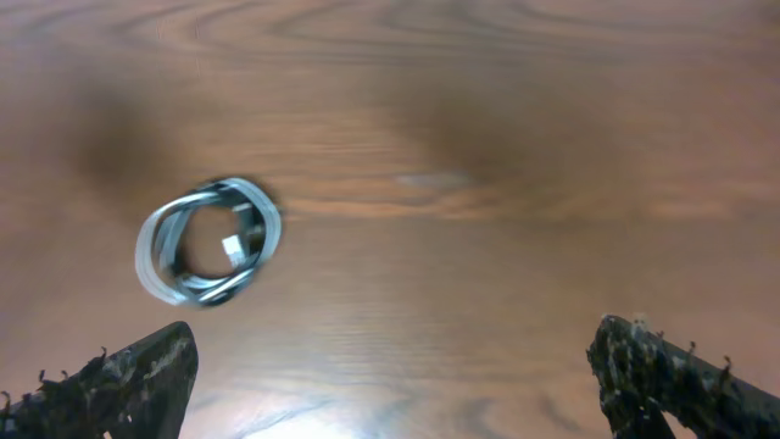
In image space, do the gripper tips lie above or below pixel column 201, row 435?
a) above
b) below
a
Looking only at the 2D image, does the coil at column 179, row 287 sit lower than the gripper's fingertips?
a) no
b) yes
a
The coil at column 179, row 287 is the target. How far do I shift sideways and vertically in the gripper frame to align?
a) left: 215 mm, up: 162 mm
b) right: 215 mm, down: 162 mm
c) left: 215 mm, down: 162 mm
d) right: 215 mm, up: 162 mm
c
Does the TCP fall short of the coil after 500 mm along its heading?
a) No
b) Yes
a
